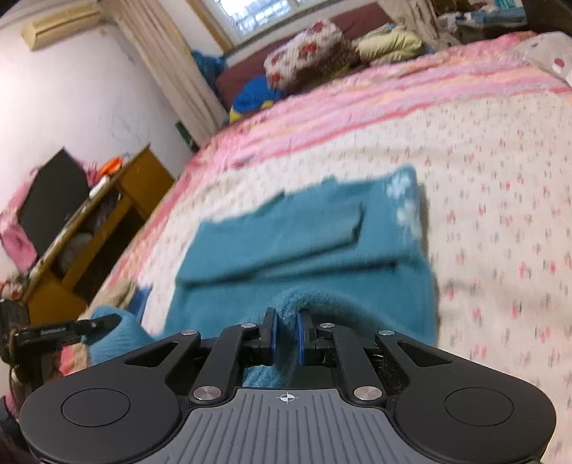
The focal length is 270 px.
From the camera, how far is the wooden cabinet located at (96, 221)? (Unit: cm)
around 122.2cm
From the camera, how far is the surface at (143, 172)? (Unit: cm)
around 147.5cm
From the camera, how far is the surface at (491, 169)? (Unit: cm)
around 32.1cm
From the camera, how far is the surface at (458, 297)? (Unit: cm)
around 23.5cm
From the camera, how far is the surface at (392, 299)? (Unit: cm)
around 26.0cm
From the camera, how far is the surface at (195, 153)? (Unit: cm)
around 250.8cm
